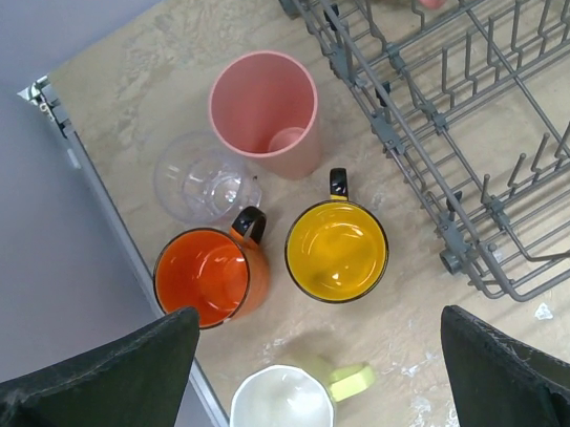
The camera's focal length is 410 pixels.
[request] If the gripper must move toward the yellow mug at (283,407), should it shift right or left in the camera image?
[reply] left
[request] Would shifting the gripper slightly rightward, as seen by the camera, bring it nearer to the yellow mug?
[reply] no
